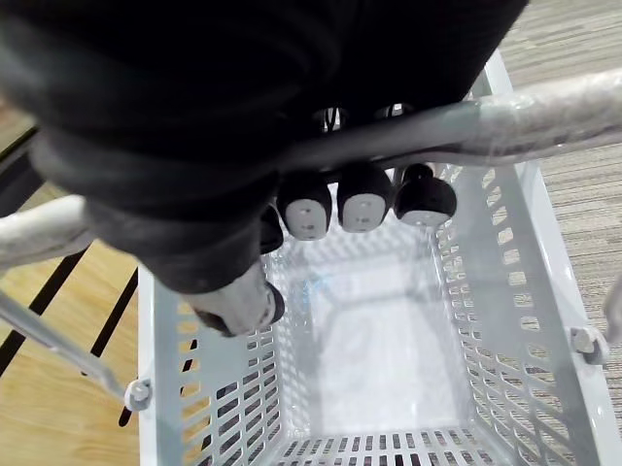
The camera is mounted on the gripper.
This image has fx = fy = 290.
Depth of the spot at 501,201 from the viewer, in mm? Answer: 159
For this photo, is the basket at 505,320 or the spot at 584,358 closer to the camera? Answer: spot at 584,358
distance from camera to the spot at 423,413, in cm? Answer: 29.6
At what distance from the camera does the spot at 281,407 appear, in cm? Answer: 32.3
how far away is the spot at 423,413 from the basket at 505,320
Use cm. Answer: 16.9
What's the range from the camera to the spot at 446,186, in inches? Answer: 3.8
